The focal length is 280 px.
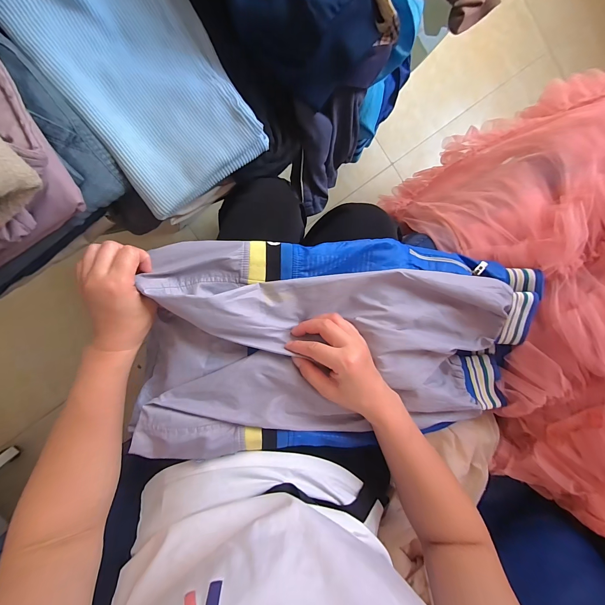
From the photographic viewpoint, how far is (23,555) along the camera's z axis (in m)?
0.248

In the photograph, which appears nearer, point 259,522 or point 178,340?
point 259,522

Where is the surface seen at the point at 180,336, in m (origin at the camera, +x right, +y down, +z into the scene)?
(-0.154, 0.043, 0.356)

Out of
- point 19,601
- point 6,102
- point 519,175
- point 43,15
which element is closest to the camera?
point 19,601

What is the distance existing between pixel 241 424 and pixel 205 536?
107 millimetres

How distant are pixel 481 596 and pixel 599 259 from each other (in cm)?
46.6

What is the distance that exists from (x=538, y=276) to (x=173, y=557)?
1.844ft

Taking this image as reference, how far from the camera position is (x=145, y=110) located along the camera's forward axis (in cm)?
33.6

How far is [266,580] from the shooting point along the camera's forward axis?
0.211m

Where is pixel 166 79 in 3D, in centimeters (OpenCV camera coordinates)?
(-16.2, -26.7, 34.0)

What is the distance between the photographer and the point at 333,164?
1.406 ft

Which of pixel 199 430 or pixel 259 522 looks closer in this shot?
pixel 259 522

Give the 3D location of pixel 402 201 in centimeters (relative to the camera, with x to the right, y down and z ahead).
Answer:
(22.0, -22.2, 62.7)

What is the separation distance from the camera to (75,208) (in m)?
0.288

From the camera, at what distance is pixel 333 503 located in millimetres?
340

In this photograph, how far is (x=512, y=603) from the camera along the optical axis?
0.958 ft

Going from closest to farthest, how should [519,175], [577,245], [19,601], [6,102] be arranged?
[19,601], [6,102], [577,245], [519,175]

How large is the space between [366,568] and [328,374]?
0.550 ft

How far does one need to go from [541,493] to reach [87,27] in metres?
0.942

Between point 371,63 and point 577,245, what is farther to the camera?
point 577,245

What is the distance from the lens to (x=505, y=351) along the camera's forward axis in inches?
17.72

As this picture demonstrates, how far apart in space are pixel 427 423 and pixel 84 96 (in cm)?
58.2

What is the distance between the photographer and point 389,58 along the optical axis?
1.140ft
